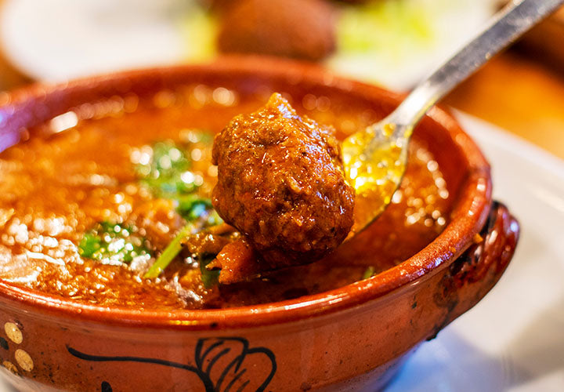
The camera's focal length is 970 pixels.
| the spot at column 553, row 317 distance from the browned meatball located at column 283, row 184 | 10.6 centimeters |
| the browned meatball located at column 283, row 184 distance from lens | 23.3 centimeters |
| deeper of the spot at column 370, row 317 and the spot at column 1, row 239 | the spot at column 1, row 239 |
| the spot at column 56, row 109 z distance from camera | 34.0 centimeters |
